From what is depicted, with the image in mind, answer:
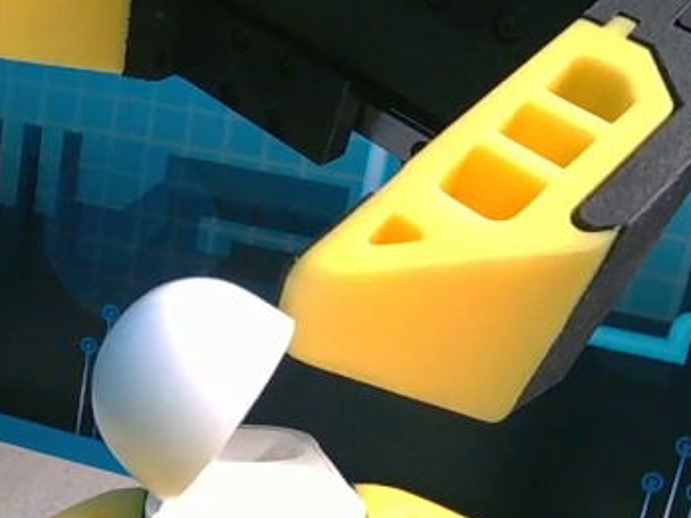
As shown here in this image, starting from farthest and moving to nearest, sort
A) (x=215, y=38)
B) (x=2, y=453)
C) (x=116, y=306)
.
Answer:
(x=116, y=306) → (x=2, y=453) → (x=215, y=38)

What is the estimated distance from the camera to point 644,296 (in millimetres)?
690

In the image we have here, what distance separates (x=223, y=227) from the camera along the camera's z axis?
0.717 m

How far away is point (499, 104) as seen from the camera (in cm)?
10.7

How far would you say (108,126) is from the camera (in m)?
0.712

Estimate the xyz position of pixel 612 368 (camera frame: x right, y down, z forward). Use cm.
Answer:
(22.8, 9.4, 70.2)

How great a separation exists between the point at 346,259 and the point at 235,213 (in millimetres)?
632

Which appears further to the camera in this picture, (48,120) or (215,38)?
(48,120)

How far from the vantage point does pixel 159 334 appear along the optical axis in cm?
7.1

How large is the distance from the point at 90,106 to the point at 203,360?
2.290ft

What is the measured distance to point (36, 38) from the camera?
154 millimetres

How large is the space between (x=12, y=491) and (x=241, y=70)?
1.847 feet

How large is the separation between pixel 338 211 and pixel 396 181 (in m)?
0.605

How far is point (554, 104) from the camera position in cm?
10.8

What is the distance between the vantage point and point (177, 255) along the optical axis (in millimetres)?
727

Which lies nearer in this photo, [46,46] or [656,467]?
[46,46]

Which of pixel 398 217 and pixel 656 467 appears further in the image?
pixel 656 467

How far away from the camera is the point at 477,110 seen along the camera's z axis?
10.7 centimetres

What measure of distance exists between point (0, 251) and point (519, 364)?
0.740 metres

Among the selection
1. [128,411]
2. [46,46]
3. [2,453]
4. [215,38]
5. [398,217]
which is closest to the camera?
[128,411]

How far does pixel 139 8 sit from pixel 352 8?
0.050m

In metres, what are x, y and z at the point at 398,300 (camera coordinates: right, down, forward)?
(0.006, 0.005, 0.094)

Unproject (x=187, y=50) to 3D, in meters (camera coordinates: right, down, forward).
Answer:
(-0.041, -0.054, 0.198)
